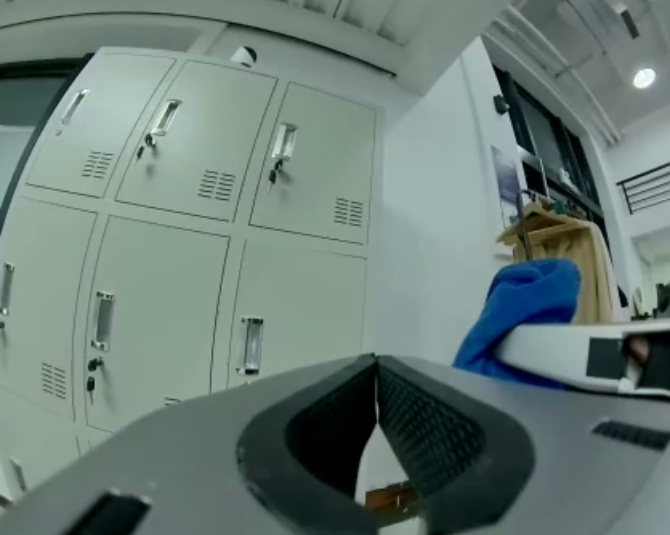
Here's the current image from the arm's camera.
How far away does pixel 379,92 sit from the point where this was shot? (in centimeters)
121.6 centimeters
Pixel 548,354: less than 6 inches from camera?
Yes
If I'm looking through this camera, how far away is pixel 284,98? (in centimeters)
54.0 centimeters
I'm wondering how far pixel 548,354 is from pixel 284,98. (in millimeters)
701 millimeters
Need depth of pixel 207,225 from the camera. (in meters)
0.460 meters
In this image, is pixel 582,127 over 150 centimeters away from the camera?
Yes
